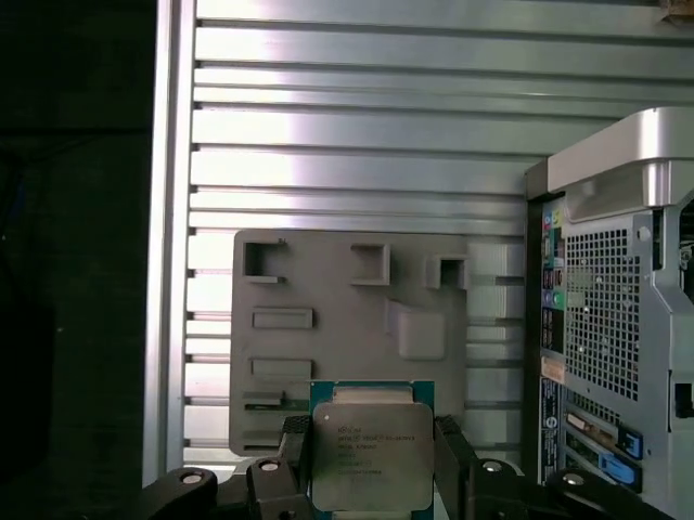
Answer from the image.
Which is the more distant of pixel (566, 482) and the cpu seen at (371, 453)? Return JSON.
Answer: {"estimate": "cpu seen at (371, 453)"}
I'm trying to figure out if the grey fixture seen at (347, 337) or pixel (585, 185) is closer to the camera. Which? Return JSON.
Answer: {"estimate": "pixel (585, 185)"}
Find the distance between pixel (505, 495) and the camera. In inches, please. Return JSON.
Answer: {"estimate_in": 3.9}
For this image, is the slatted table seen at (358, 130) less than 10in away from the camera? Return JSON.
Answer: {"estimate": false}
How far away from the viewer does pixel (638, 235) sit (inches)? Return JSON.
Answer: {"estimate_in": 10.6}
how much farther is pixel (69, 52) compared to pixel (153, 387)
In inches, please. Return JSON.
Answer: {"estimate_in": 32.3}
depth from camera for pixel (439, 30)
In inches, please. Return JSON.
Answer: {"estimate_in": 16.3}
